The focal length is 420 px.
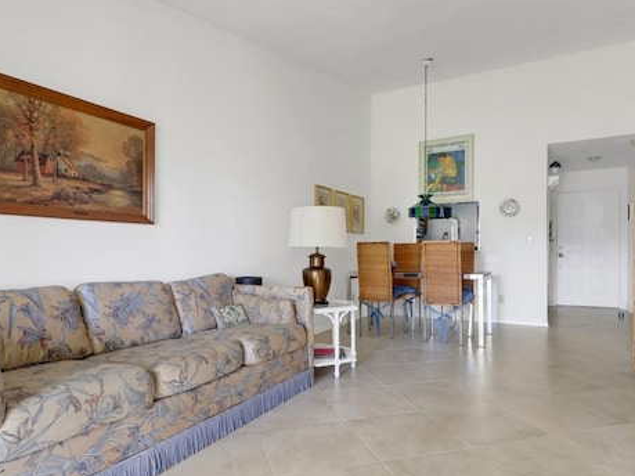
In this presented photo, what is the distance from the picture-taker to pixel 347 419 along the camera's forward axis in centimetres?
240

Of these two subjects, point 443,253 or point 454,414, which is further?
point 443,253

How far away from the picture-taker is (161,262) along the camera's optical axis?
10.3ft

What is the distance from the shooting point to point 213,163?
12.0 ft

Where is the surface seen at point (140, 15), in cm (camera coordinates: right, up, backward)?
(-132, 164, -315)

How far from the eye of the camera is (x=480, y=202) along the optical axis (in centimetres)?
571

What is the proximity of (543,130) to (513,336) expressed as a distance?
2608 millimetres

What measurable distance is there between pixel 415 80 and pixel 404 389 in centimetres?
435

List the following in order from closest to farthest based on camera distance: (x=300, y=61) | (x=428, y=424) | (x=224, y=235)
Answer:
1. (x=428, y=424)
2. (x=224, y=235)
3. (x=300, y=61)

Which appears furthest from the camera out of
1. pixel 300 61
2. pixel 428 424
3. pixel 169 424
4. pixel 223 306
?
pixel 300 61

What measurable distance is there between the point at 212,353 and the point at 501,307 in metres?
4.53

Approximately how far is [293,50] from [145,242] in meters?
2.74

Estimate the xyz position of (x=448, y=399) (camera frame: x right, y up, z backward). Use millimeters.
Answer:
(863, -1066, -2738)

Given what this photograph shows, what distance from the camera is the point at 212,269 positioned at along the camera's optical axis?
358 centimetres

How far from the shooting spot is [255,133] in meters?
4.14

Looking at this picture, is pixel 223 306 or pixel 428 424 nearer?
pixel 428 424

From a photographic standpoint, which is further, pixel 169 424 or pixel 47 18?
pixel 47 18

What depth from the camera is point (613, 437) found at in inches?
85.2

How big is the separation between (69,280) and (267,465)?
1.69 meters

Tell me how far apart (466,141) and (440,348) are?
298 cm

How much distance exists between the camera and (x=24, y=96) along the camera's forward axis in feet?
7.89

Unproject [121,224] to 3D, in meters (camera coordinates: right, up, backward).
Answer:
(-1.37, 0.09, -2.88)

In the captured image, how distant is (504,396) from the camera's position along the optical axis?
2790 millimetres
